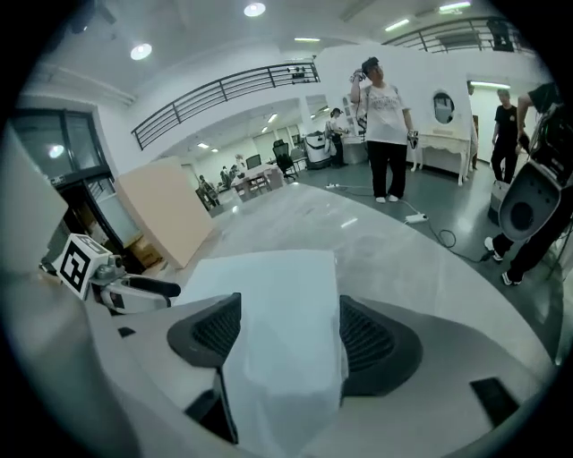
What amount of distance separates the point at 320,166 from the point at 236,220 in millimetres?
3801

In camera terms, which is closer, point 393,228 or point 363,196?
point 393,228

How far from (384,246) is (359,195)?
1.97m

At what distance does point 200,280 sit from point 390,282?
291 millimetres

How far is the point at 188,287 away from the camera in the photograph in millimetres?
185

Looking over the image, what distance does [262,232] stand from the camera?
379mm

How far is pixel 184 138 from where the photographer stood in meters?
2.82

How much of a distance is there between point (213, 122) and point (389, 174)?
4.54 meters

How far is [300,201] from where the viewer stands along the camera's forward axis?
0.46 meters

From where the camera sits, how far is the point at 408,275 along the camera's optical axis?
15.5 cm

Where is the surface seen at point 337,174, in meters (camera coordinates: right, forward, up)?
(1.116, 2.896, 1.286)

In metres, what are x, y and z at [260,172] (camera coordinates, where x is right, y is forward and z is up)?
(-0.332, 1.480, 0.678)

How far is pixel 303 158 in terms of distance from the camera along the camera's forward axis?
149.30 inches

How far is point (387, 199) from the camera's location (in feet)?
5.05

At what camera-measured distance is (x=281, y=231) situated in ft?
1.15

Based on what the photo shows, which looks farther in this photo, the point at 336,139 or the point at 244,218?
the point at 336,139

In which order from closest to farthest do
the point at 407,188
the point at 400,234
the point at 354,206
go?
the point at 400,234, the point at 354,206, the point at 407,188
